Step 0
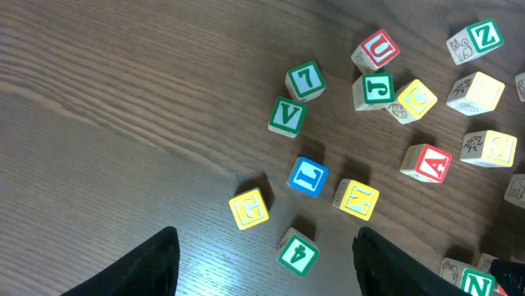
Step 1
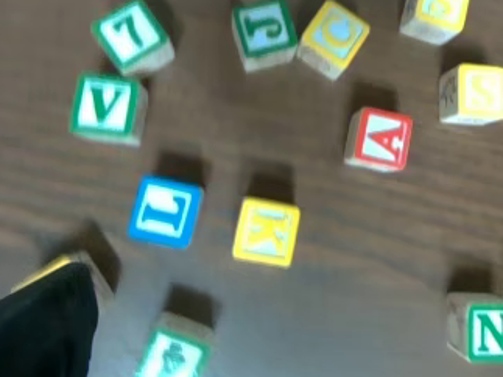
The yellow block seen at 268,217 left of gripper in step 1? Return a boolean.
True

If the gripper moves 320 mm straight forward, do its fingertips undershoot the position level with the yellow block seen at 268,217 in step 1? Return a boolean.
False

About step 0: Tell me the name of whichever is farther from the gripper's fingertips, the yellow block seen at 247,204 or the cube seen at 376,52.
The cube

